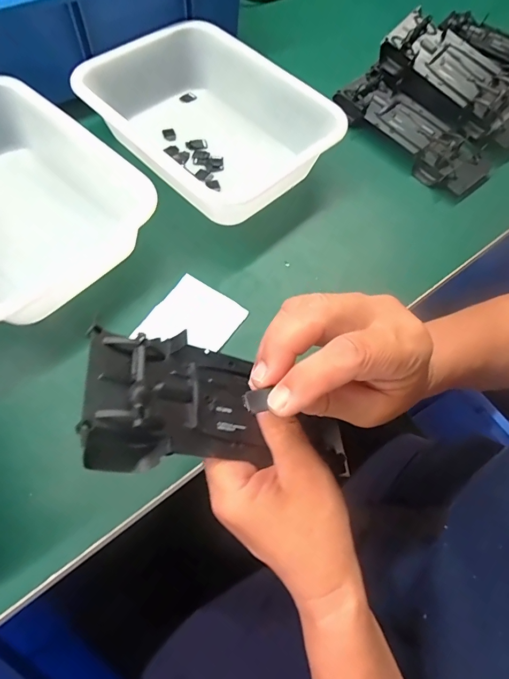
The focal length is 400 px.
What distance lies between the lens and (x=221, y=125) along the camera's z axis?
1.567 ft

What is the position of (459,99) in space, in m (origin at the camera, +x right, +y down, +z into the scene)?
(0.239, -0.280, 0.467)

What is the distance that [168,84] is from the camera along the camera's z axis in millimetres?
499

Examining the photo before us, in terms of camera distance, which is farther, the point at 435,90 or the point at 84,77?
the point at 435,90

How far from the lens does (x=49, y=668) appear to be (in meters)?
0.417

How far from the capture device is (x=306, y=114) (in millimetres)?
424

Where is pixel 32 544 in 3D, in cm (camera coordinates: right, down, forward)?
(-15.4, 14.3, 27.8)

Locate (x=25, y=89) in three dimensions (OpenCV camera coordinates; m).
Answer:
(-0.222, -0.243, 0.388)

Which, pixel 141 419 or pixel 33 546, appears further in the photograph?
pixel 33 546

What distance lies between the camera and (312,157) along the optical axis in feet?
1.300

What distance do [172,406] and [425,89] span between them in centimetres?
48.9

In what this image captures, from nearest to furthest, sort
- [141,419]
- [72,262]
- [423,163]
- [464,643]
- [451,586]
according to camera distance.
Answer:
1. [141,419]
2. [464,643]
3. [451,586]
4. [72,262]
5. [423,163]

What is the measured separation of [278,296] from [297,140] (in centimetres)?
19.8

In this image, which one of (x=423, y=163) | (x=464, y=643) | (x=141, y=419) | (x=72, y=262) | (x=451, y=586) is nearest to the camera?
(x=141, y=419)

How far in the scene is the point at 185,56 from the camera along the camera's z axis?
1.575 feet

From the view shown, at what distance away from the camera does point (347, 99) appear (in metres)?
0.482

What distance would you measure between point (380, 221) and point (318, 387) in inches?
12.60

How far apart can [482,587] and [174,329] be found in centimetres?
28.3

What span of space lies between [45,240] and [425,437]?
0.479 m

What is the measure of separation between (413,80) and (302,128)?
16.3cm

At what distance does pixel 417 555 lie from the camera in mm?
338

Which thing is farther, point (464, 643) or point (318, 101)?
point (318, 101)

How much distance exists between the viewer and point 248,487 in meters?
0.213
